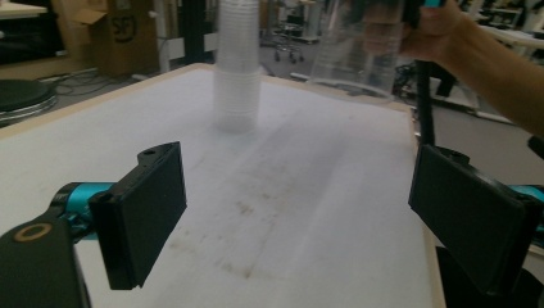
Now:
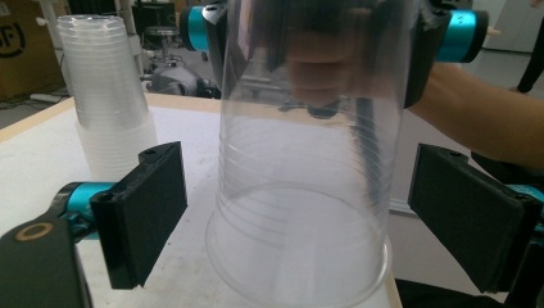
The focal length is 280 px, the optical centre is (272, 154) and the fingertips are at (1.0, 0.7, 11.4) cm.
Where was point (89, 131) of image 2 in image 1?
[222, 72]
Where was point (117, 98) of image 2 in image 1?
[244, 50]
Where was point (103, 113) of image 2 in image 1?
[234, 60]
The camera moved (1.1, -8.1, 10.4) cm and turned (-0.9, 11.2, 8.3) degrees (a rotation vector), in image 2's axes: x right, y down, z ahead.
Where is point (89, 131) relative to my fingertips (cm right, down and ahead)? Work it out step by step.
In image 1: (222, 72)
Lens distortion: small
Corrected for the turn = (222, 72) rotated by (0.9, -11.2, -8.3) degrees = (150, 75)
Parallax in x = 150 - 89 = 61 px
Pixels from centre = 150 - 272 = -122 px
Depth = (focal length · move right - pixels from centre · move ahead) / parallax = (280 · 1.1 - (-122) · 10.4) / 61 = (308 - (-1268.8)) / 61 = 1576.8 / 61 = 25.8 cm
Right of the camera ≈ -17.0 cm
Down from the camera ≈ -2.1 cm
From the fingertips = (right, down, depth) - fingertips = (-17.0, -2.1, 25.8) - (1.0, 0.7, 11.4) = (-18.0, -2.8, 14.4) cm
Would the fingertips close on that exact spot? no
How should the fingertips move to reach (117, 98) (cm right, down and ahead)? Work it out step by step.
In image 1: (244, 50)
Lens distortion: small
Corrected for the turn = (244, 50) rotated by (0.9, -11.2, -8.3) degrees = (171, 50)
Parallax in x = 171 - 117 = 54 px
Pixels from centre = 171 - 272 = -101 px
Depth = (focal length · move right - pixels from centre · move ahead) / parallax = (280 · 1.1 - (-101) · 10.4) / 54 = (308 - (-1050.4)) / 54 = 1358.4 / 54 = 25.2 cm
Right of the camera ≈ -14.1 cm
Down from the camera ≈ -5.1 cm
From the fingertips = (right, down, depth) - fingertips = (-14.1, -5.1, 25.2) - (1.0, 0.7, 11.4) = (-15.1, -5.8, 13.8) cm
Would the fingertips close on that exact spot? no
